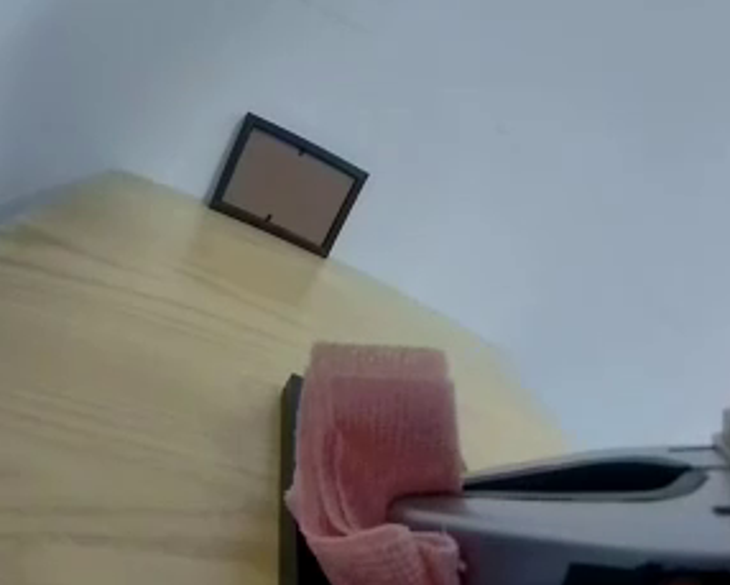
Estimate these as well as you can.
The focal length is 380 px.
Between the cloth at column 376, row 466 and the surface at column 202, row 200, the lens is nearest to the cloth at column 376, row 466.
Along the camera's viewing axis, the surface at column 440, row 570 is seven centimetres out.
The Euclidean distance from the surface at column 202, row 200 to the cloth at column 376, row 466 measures forty-two centimetres.
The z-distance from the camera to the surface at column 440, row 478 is ten centimetres.
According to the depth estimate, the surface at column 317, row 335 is twenty-eight centimetres from the camera.
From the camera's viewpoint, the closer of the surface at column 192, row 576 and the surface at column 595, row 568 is the surface at column 595, row 568.
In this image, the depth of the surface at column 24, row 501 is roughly eight centimetres.
